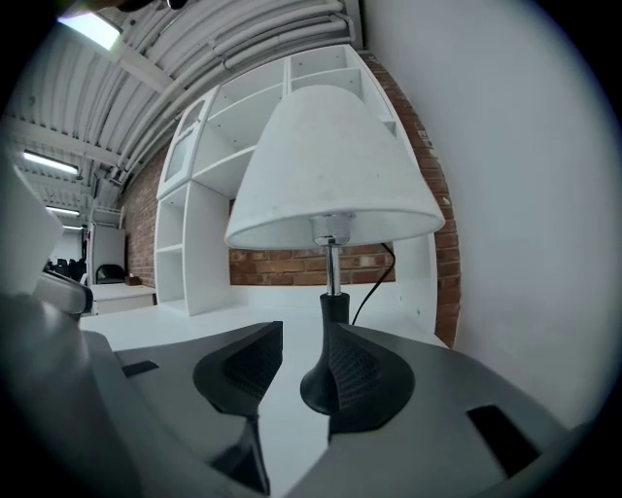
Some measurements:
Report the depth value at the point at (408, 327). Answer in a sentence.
The depth at the point at (408, 327) is 0.282 metres.
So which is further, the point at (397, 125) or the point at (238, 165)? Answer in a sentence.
Given the point at (397, 125) and the point at (238, 165), the farther one from the lens is the point at (238, 165).
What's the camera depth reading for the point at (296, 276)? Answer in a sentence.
Measured from the camera, the point at (296, 276) is 0.613 metres away.
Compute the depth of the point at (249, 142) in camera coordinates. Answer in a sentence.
Seen from the camera, the point at (249, 142) lies at a depth of 0.646 metres.
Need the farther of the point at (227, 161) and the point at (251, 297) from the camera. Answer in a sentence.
Between the point at (227, 161) and the point at (251, 297), the greater distance from the camera belongs to the point at (251, 297).
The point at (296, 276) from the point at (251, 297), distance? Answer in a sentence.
The distance of the point at (296, 276) from the point at (251, 297) is about 0.211 metres.
